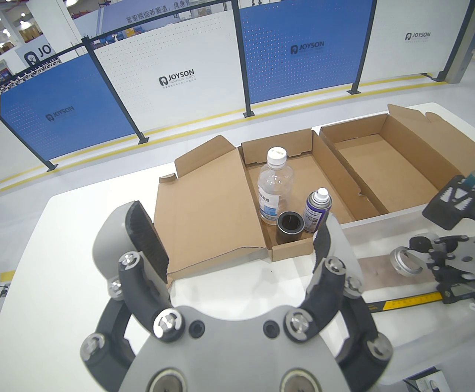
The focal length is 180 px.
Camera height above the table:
37 cm
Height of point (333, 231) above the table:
27 cm
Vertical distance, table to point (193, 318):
30 cm
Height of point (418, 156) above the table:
2 cm
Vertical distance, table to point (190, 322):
30 cm
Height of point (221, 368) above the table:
30 cm
